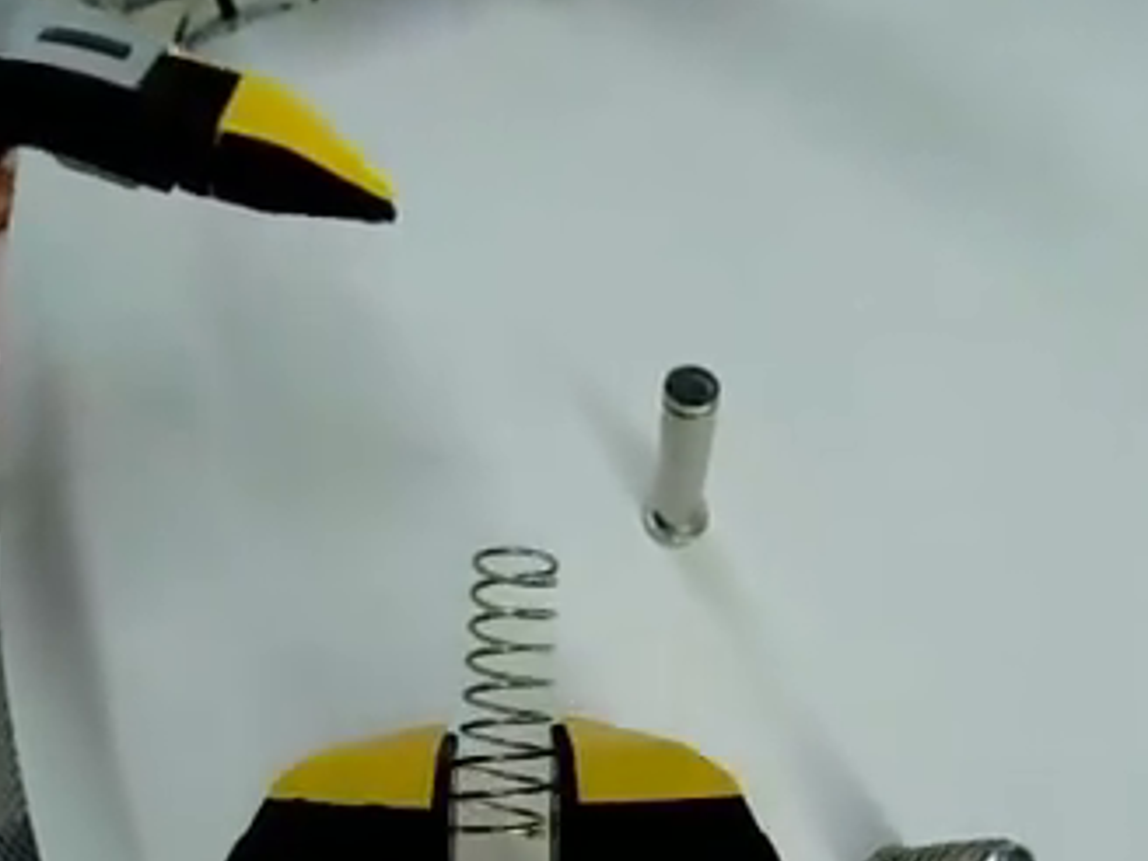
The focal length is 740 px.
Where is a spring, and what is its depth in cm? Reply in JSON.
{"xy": [505, 768], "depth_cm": 11.8}
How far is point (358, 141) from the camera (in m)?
0.320
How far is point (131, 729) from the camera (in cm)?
17.6
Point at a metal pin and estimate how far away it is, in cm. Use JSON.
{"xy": [677, 516], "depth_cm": 18.1}
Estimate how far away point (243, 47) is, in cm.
42.1
